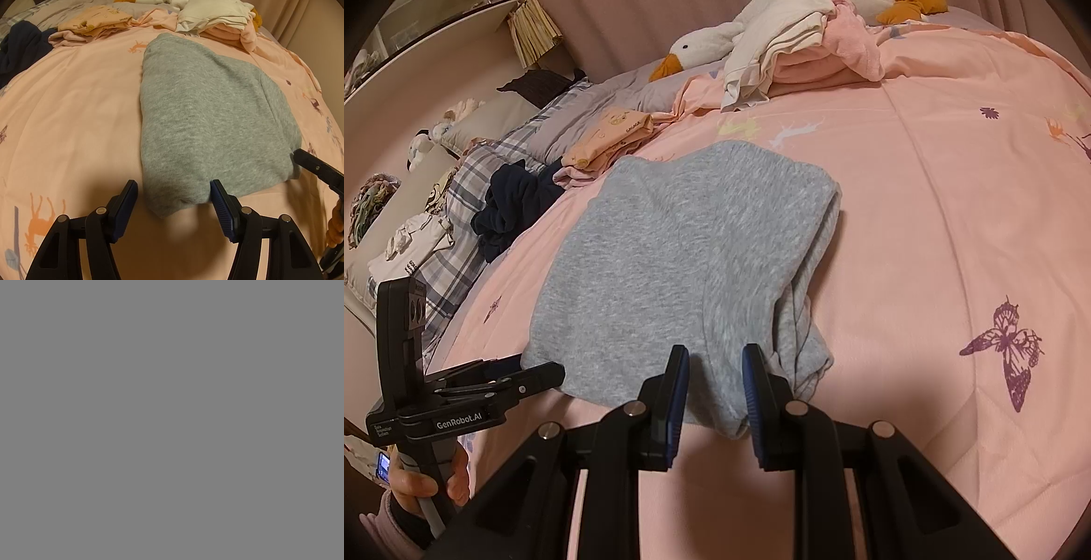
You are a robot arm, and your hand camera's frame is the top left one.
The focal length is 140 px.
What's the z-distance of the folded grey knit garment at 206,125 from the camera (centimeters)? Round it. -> 12 centimeters.
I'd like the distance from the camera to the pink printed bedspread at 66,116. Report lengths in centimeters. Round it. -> 15 centimeters.
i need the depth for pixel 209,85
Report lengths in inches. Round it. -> 6 inches.
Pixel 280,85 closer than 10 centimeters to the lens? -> Nope.
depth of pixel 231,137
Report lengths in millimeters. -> 137 millimeters.
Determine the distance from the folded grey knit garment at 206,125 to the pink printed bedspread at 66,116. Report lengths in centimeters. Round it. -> 17 centimeters.
